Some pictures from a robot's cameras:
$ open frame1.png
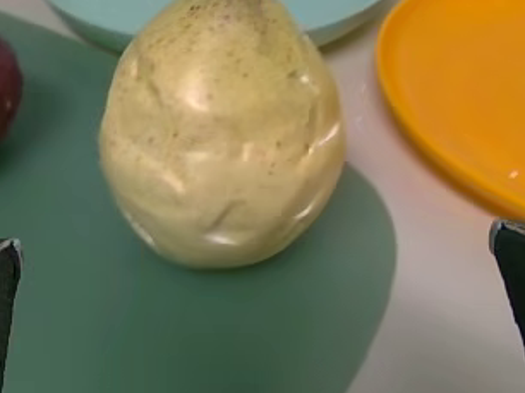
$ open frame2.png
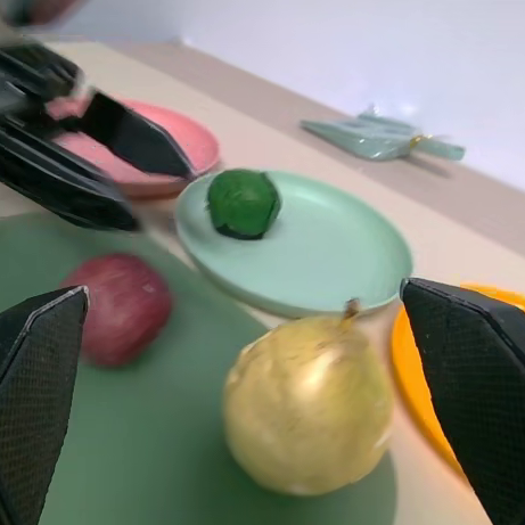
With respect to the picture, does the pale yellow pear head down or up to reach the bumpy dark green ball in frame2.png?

up

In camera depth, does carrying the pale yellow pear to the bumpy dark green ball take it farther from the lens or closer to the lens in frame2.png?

farther

